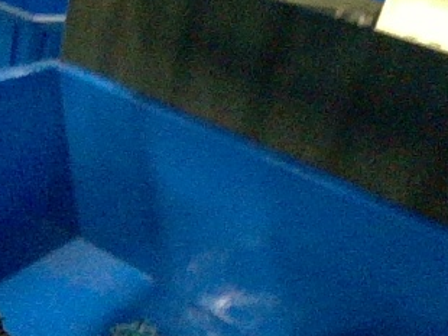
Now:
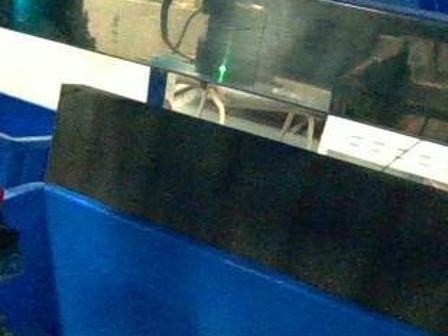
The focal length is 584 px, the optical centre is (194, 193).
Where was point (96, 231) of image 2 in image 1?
[115, 118]
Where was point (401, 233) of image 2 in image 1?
out of view
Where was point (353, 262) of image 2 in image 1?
[414, 163]
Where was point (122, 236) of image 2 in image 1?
[144, 125]
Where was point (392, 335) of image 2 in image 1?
out of view
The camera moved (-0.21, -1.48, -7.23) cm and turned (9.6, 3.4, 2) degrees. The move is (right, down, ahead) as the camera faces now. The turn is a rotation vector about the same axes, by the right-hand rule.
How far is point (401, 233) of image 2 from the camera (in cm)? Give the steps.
Same point in image 1: out of view, so can't triangulate
Depth by eye ~ 47.4 cm
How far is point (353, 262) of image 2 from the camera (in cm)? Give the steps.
Same point in image 1: (414, 163)
Lens distortion: small
With the camera's turn undone = (414, 163) rotated by (-9.6, -3.4, -2) degrees = (377, 254)
Shift in x = 377 - 353 = 24 px
Pixels from centre = 377 - 194 = 183 px
Depth = (focal length * move right - pixels from centre * move ahead) / shift = (584 * (-0.21) - 183 * (-7.23)) / 24 = (-122.64 - (-1323.09)) / 24 = 1200.45 / 24 = 50.0 cm
